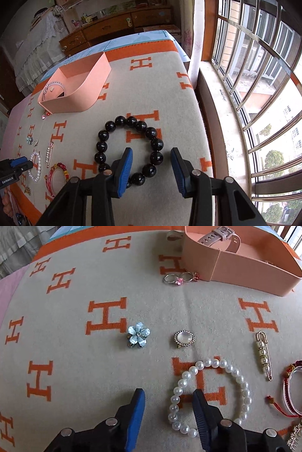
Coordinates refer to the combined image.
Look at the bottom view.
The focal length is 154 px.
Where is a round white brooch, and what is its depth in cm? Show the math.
Location: (184, 339)
Edges: (174, 339), (195, 337)
Size in the image = sqrt((195 - 174)**2 + (339 - 337)**2) = 21 px
Actual size ~ 1.9 cm
Distance from the camera = focal length * actual size / size in the image = 154 * 1.9 / 21 = 13.9 cm
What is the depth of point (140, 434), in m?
0.12
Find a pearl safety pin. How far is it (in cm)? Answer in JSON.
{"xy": [264, 355], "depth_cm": 13.2}
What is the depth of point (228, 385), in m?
0.13
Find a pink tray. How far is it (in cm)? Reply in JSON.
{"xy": [255, 271], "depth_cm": 13.6}
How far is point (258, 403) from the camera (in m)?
0.12
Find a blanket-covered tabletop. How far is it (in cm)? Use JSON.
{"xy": [72, 376], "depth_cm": 13.0}
